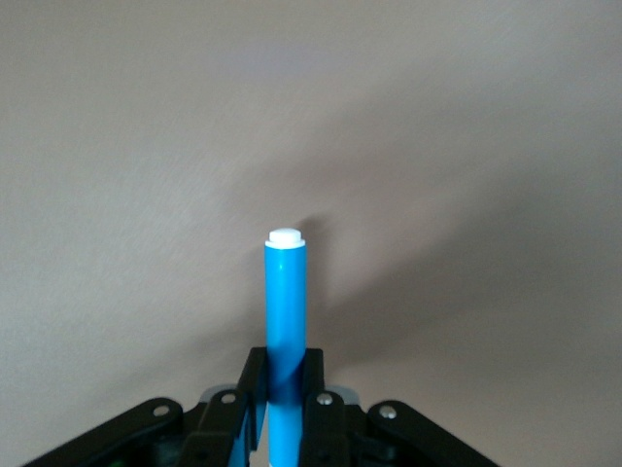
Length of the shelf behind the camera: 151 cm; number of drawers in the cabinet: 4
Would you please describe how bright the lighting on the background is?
Fairly dim, with soft shadows
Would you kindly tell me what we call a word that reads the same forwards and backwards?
A palindrome
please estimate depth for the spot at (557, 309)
That's 0.172 m.
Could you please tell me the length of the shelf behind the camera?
151 cm
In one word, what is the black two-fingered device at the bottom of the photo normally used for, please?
Gripping
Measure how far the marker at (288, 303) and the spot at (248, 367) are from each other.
They're about 0.029 m apart.
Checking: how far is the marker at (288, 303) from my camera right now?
I'd estimate 0.139 m.
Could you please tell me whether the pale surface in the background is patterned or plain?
Plain
